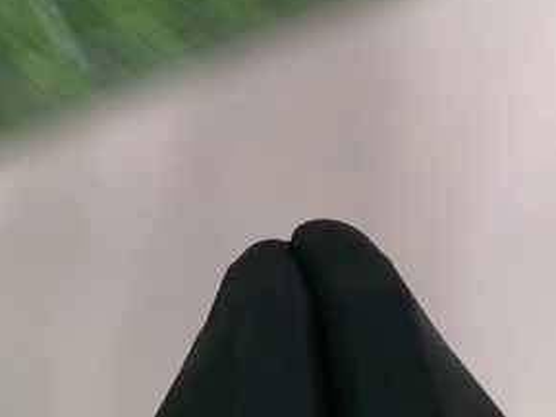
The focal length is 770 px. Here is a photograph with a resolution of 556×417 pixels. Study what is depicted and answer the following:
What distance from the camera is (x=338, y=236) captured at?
0.087 m

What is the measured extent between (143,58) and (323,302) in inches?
5.43

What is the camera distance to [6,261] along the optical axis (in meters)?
0.170

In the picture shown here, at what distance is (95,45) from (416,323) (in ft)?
0.498

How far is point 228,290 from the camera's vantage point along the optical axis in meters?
0.081

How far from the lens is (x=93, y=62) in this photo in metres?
0.197

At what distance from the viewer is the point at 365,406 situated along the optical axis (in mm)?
64

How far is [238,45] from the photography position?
201mm

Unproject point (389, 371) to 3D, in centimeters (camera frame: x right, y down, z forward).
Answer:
(1.0, 1.4, 6.7)

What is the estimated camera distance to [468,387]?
6.8cm

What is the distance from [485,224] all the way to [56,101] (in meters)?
0.109

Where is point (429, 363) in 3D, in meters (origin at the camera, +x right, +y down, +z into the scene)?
(0.013, 0.014, 0.068)

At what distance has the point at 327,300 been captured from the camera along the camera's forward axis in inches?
2.96

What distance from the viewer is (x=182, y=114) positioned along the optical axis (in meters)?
0.191

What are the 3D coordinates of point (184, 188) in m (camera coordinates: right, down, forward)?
(-0.022, -0.005, 0.180)
